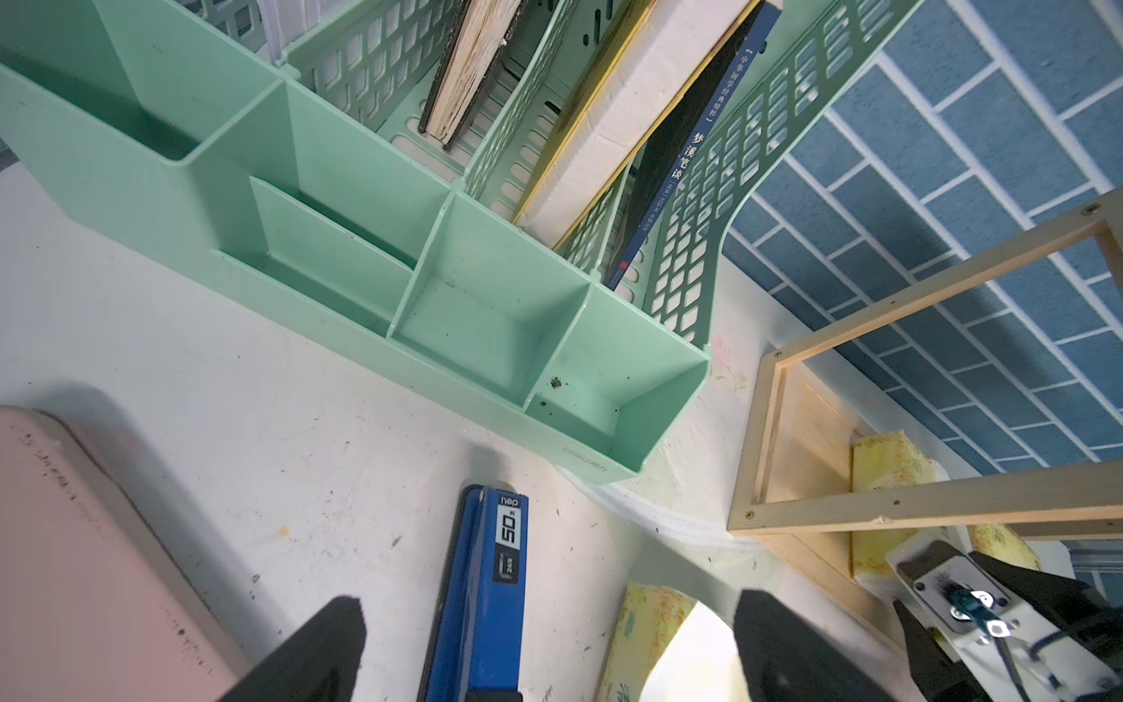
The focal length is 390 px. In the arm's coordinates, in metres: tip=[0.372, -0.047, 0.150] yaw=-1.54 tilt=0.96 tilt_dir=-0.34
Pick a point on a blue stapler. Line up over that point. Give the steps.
Blue stapler: pixel (486, 595)
Going straight down, the gripper lands at: (429, 575)
Offset right in the picture ≈ 0.017 m
Offset up in the picture ≈ -0.007 m
Picture right, in the arm's axes = (cos(yaw), sin(yaw)) = (cos(-1.54), sin(-1.54)) = (0.031, -1.000)
Picture up, in the arm's axes = (-sin(yaw), cos(yaw)) = (1.000, 0.031)
Move = offset right × picture right + offset up × picture up = 0.017 × (0.031, -1.000) + (-0.007) × (1.000, 0.031) = (-0.006, -0.017) m
Target = tip + move = (0.372, -0.047) + (-0.006, -0.017) = (0.366, -0.064) m
Length of the move = √((-0.006)² + (-0.017)²) = 0.018 m
Lined up already (within 0.02 m)? 0.018 < 0.02, so yes
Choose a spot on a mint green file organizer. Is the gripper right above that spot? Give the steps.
Mint green file organizer: pixel (486, 340)
Going straight down, the gripper lands at: (429, 575)
Offset right in the picture ≈ 0.014 m
Offset up in the picture ≈ 0.120 m
Picture right, in the arm's axes = (cos(yaw), sin(yaw)) = (cos(-1.54), sin(-1.54)) = (0.031, -1.000)
Picture up, in the arm's axes = (-sin(yaw), cos(yaw)) = (1.000, 0.031)
Move = offset right × picture right + offset up × picture up = 0.014 × (0.031, -1.000) + 0.120 × (1.000, 0.031) = (0.120, -0.010) m
Target = tip + move = (0.372, -0.047) + (0.120, -0.010) = (0.492, -0.057) m
Length of the move = √(0.120² + (-0.010)²) = 0.120 m
Lined up (within 0.02 m)? 0.120 ≥ 0.02, so no
